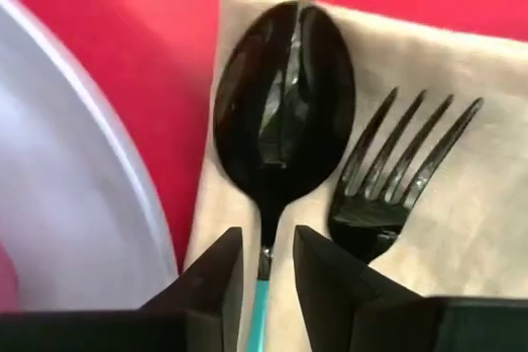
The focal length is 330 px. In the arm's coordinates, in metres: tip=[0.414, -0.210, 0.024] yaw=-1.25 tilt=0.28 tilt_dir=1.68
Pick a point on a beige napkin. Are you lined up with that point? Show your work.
Beige napkin: at (471, 182)
Going straight down, the gripper lands at: (273, 225)
Gap right in the image ≈ 0.064 m
Gap up in the image ≈ 0.018 m
Image right, in the arm's axes = (cos(yaw), sin(yaw)) = (cos(-1.25), sin(-1.25)) = (0.315, -0.949)
Image up, in the arm's axes = (-sin(yaw), cos(yaw)) = (0.949, 0.315)
Move = gap right × image right + gap up × image up = 0.064 × (0.315, -0.949) + 0.018 × (0.949, 0.315) = (0.037, -0.055) m
Goal = tip + move = (0.414, -0.210) + (0.037, -0.055) = (0.451, -0.265) m
Length of the move = √(0.037² + (-0.055)²) = 0.066 m
Lined up (within 0.02 m)? 0.066 ≥ 0.02, so no
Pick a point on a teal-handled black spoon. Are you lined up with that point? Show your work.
Teal-handled black spoon: at (285, 112)
Going straight down, the gripper lands at: (273, 225)
Gap right in the image ≈ 0.003 m
Gap up in the image ≈ 0.040 m
Image right, in the arm's axes = (cos(yaw), sin(yaw)) = (cos(-1.25), sin(-1.25)) = (0.315, -0.949)
Image up, in the arm's axes = (-sin(yaw), cos(yaw)) = (0.949, 0.315)
Move = gap right × image right + gap up × image up = 0.003 × (0.315, -0.949) + 0.040 × (0.949, 0.315) = (0.039, 0.010) m
Goal = tip + move = (0.414, -0.210) + (0.039, 0.010) = (0.453, -0.200) m
Length of the move = √(0.039² + 0.010²) = 0.040 m
Lined up (within 0.02 m)? 0.040 ≥ 0.02, so no
